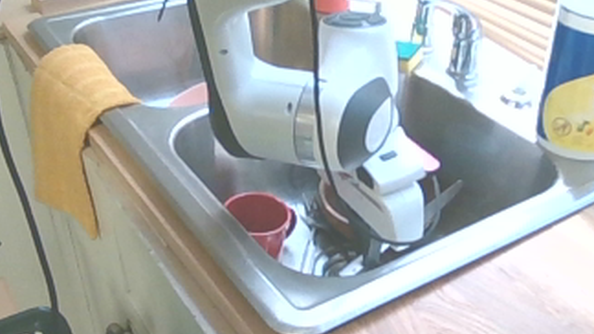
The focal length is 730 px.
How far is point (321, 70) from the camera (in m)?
0.712
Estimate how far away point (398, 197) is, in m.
0.797
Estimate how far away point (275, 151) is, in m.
0.733
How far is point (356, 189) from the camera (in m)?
0.868
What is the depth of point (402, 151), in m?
0.807
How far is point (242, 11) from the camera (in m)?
0.687
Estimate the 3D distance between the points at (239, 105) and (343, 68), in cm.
11.0
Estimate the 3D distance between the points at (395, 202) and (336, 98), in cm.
15.9
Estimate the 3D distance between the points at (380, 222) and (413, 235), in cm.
4.3
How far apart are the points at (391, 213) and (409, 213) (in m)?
0.023
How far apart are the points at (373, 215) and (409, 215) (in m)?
0.059
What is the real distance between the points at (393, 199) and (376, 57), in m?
0.157
